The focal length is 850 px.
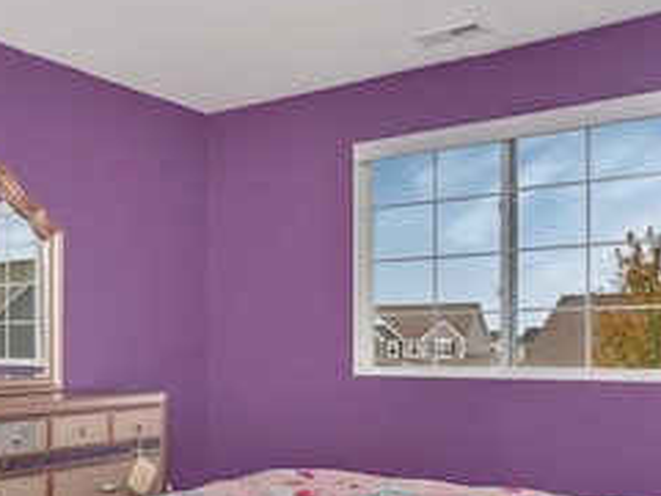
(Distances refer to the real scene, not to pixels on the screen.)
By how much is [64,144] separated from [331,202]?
4.71 feet

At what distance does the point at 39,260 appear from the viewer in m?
3.90

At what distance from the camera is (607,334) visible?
3.94 m

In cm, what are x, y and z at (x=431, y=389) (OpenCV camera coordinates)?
(47, 71, 423)

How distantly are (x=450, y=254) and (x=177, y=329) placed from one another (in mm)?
1571

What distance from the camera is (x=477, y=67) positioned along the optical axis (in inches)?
168

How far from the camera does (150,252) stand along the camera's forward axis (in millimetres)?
4615

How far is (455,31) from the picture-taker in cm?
394

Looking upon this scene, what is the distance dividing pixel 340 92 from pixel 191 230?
114cm

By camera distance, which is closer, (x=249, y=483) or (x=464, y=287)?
(x=249, y=483)

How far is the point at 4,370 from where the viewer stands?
144 inches

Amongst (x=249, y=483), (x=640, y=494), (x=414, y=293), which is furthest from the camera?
(x=414, y=293)

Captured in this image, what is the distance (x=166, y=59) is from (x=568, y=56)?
72.4 inches

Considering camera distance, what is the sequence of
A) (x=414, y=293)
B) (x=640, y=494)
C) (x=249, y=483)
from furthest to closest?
(x=414, y=293) → (x=640, y=494) → (x=249, y=483)

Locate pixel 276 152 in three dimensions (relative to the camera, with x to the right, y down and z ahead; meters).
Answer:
(-0.33, -0.52, 4.85)

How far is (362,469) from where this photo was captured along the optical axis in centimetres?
435

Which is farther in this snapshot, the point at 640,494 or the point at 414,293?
the point at 414,293

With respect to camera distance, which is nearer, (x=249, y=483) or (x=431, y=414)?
(x=249, y=483)

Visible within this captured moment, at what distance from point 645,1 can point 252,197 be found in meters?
2.17

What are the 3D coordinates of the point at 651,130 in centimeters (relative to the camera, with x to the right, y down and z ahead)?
(133, -48, 393)

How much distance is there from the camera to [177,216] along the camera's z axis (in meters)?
4.84

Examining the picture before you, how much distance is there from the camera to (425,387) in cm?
425

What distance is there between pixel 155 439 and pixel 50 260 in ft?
3.27
